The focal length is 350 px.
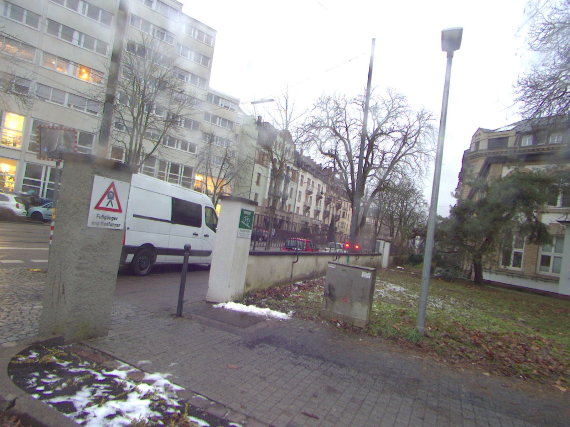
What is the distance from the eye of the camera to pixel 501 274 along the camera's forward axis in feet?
66.7

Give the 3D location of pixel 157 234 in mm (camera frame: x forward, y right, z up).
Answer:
(8847, -3255, -521)

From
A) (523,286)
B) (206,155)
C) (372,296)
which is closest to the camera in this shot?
(372,296)

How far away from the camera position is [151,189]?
28.4ft

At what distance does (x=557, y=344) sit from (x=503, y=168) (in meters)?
19.1

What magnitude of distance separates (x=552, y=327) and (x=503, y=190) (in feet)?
28.3

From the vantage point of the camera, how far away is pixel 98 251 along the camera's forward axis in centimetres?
363

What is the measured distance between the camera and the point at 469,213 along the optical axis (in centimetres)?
1848

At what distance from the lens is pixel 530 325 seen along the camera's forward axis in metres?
8.63

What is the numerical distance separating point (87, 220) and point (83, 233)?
0.13 metres

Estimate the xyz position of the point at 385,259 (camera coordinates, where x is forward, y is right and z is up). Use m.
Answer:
(25.80, 7.29, -3.26)

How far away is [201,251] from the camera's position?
419 inches

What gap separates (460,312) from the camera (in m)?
8.79

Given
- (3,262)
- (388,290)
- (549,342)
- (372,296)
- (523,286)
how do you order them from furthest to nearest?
(523,286) → (388,290) → (3,262) → (549,342) → (372,296)

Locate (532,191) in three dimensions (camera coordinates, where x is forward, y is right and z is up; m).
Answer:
(14.95, 10.17, 0.85)

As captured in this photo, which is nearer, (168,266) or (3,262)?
(3,262)

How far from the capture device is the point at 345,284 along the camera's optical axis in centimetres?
600

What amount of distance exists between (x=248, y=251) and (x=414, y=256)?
25.6 metres

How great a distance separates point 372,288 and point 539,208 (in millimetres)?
16017

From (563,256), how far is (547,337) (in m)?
16.7

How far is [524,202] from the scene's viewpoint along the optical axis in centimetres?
1508

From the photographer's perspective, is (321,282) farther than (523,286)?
No

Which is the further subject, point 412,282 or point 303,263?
point 412,282
